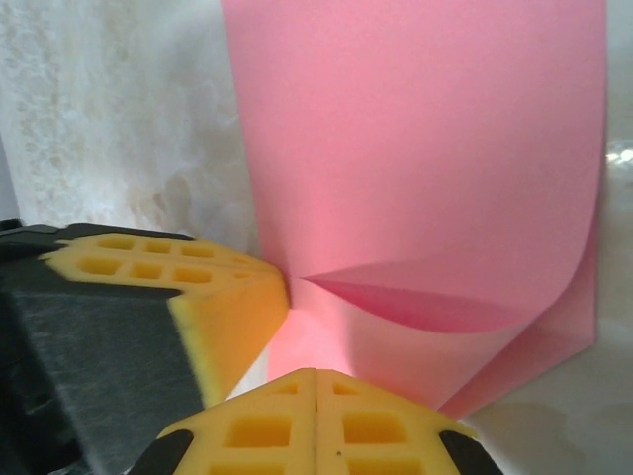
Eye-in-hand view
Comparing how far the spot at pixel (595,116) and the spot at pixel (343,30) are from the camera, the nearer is the spot at pixel (595,116).
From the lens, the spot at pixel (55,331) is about 84 mm away.
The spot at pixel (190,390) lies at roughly 92 mm from the camera.
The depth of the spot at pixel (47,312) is 84 mm.
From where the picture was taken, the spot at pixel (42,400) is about 86 mm away.
